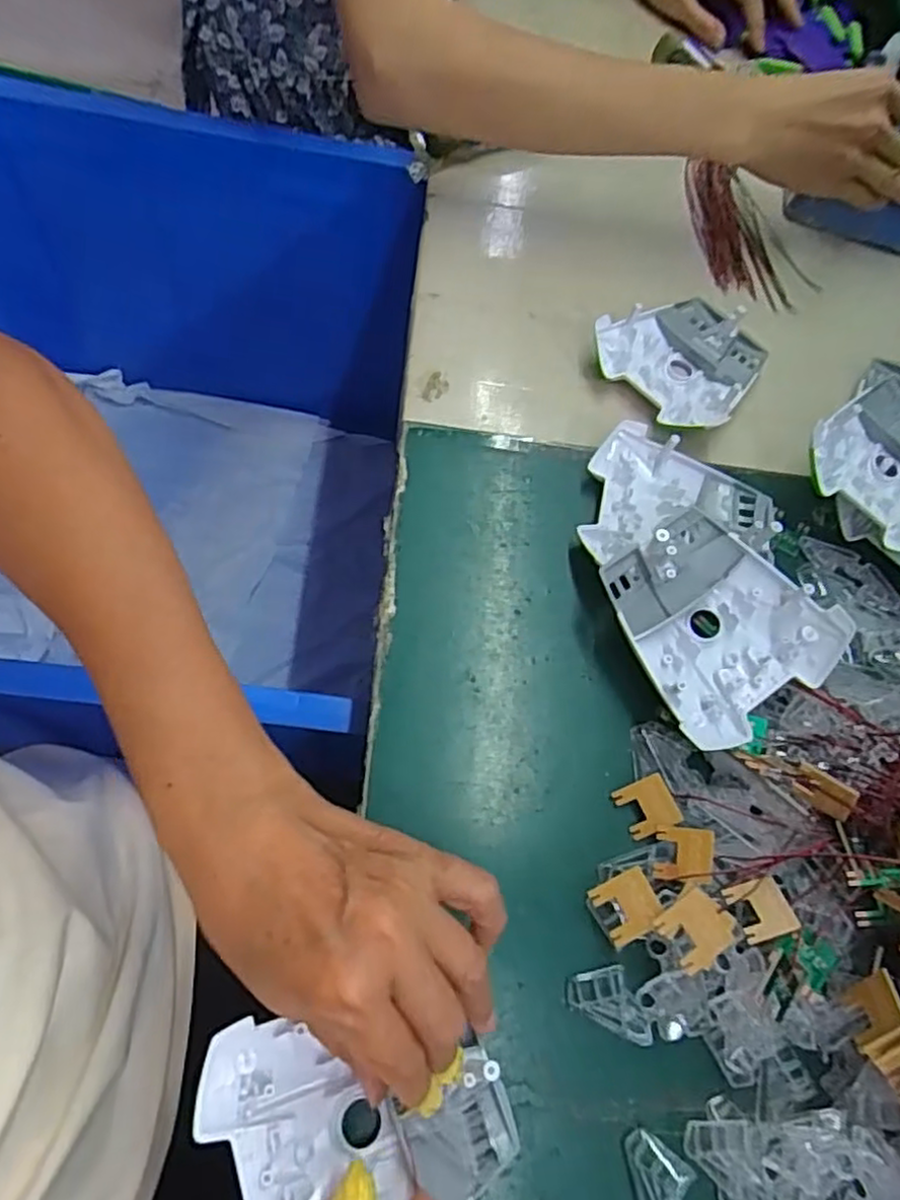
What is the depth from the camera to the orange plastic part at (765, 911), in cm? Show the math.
Edge pixels: (744, 881), (777, 939)
Physical size parallel to the image plane ≈ 3.0 cm
Size in pixels = sqrt((777 - 744)^2 + (939 - 881)^2) = 67 px
Focal length ≈ 700 px
Distance from the camera = focal length * physical size / size in pixels = 700 * 3.0 / 67 = 31.3 cm
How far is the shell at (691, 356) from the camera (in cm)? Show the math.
Edge pixels: (596, 356), (767, 356)
Physical size parallel to the image plane ≈ 11.1 cm
Size in pixels = 767 - 596 = 171 px
Distance from the camera = focal length * physical size / size in pixels = 700 * 11.1 / 171 = 45.4 cm
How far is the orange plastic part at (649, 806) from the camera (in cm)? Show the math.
Edge pixels: (632, 782), (659, 836)
Physical size parallel to the image plane ≈ 2.9 cm
Size in pixels = sqrt((659 - 632)^2 + (836 - 782)^2) = 60 px
Distance from the camera = focal length * physical size / size in pixels = 700 * 2.9 / 60 = 33.8 cm
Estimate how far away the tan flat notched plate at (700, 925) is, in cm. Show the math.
Edge pixels: (732, 916), (680, 968)
Physical size parallel to the image plane ≈ 3.1 cm
Size in pixels = sqrt((732 - 680)^2 + (968 - 916)^2) = 74 px
Distance from the camera = focal length * physical size / size in pixels = 700 * 3.1 / 74 = 29.3 cm
